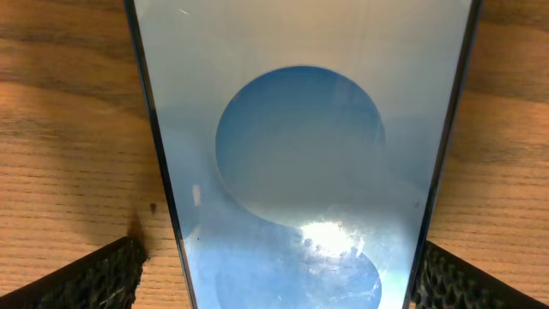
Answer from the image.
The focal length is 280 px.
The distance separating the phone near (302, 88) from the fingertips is 0.057 m.
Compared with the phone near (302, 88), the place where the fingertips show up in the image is lower.
